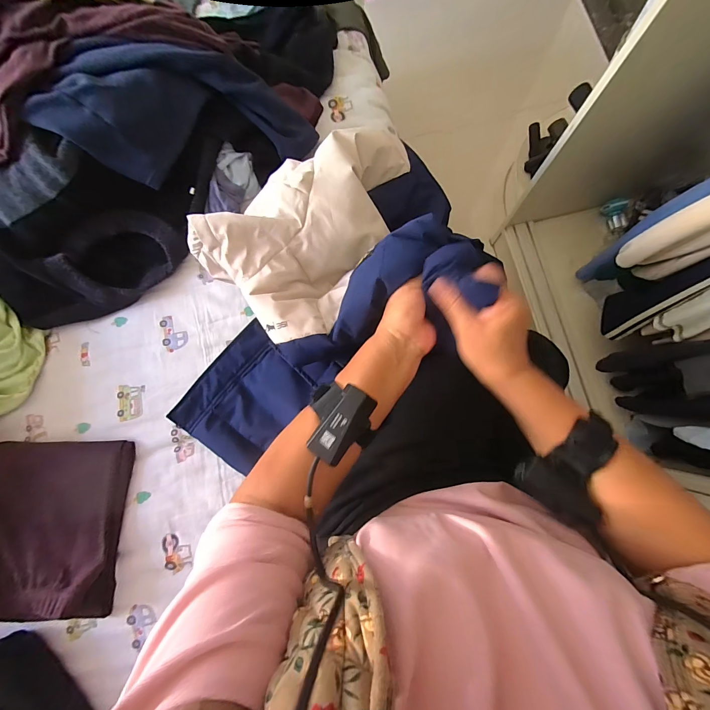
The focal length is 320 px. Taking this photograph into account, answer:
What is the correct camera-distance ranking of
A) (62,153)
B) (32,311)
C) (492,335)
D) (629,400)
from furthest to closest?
1. (629,400)
2. (32,311)
3. (62,153)
4. (492,335)

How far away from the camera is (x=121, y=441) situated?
1.688ft

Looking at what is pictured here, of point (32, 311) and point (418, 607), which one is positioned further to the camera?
point (32, 311)

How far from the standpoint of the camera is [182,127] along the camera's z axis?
1.654 ft

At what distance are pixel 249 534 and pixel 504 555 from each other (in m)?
0.185

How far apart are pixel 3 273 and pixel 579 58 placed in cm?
245.6

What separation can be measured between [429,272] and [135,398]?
0.513 m

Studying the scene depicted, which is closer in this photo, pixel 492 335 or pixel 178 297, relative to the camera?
pixel 492 335

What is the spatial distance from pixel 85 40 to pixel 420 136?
2.358 meters

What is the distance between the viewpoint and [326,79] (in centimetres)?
61.4

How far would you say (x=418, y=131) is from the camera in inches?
90.94

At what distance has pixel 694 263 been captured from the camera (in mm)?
579

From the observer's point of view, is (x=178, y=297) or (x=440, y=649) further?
(x=178, y=297)

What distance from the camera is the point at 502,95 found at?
1.970 meters

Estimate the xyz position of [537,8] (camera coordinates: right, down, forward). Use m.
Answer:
(0.905, -1.719, 1.586)

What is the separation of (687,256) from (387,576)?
0.770 m

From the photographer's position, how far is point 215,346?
543 millimetres

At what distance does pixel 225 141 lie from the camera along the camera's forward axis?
532 millimetres

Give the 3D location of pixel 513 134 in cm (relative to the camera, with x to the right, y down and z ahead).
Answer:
(105.2, -146.5, 212.3)

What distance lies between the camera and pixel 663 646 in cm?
16.4

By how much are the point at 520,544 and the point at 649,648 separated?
72 mm

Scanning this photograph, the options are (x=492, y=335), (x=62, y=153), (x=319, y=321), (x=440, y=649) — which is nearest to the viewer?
(x=440, y=649)

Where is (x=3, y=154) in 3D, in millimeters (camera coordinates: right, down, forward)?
(-522, -298, 476)
